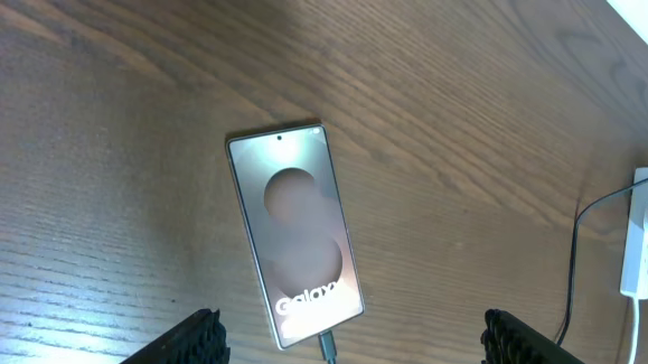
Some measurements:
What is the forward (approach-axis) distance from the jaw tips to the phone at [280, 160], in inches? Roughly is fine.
The phone at [280, 160] is 7 in ahead.
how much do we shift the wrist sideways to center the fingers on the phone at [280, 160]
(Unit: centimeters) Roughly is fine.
About 6 cm to the left, I think.
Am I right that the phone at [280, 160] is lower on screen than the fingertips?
No.
